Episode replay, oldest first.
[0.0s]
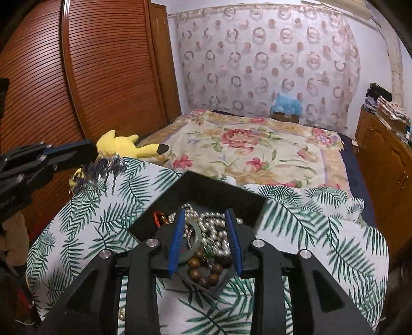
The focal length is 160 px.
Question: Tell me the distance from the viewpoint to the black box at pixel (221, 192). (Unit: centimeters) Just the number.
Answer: 21.9

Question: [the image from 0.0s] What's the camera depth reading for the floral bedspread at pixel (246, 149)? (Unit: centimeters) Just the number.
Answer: 90.5

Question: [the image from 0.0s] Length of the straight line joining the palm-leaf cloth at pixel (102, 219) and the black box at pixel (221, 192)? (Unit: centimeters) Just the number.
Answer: 23.4

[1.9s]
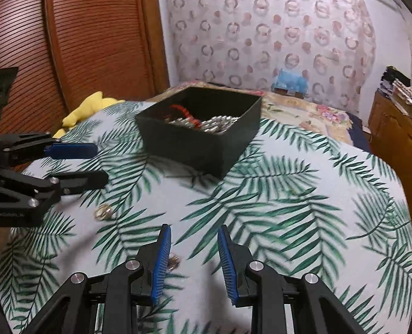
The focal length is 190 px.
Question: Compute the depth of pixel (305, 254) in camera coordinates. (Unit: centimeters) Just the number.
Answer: 12.9

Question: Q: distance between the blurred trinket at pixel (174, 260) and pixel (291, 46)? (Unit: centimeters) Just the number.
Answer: 211.2

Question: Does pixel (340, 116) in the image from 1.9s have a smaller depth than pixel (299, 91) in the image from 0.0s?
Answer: Yes.

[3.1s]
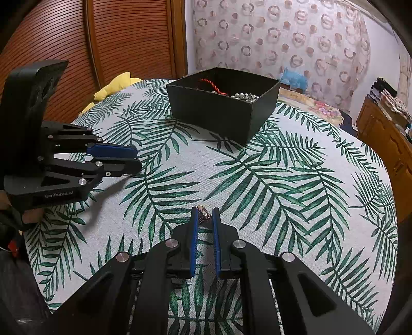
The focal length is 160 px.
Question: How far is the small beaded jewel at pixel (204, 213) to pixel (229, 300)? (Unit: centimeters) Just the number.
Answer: 7.5

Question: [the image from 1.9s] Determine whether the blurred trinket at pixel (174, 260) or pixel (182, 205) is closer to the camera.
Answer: blurred trinket at pixel (174, 260)

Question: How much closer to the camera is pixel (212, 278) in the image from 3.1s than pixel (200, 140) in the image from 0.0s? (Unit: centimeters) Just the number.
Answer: 94.9

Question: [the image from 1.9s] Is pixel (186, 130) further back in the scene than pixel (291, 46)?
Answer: No.

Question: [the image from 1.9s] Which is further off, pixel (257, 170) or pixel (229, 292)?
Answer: pixel (257, 170)

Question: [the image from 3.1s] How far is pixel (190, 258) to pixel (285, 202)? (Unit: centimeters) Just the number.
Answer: 10.6

